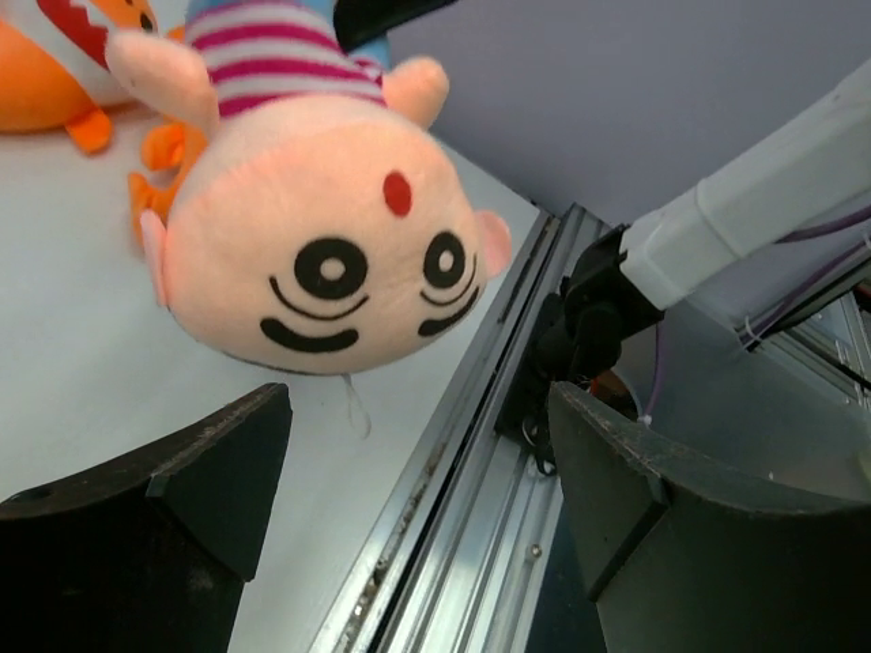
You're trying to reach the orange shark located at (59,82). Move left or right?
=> left
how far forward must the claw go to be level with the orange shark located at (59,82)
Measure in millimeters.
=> 324
